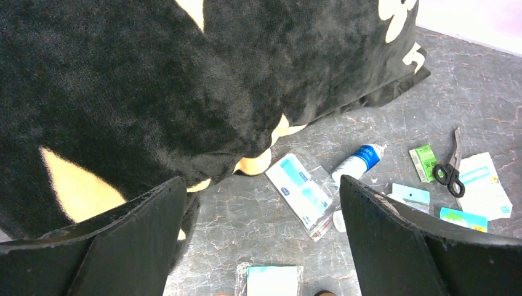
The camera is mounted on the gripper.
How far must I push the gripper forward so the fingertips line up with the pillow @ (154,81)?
87 mm.
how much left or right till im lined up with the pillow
81 mm to the left.
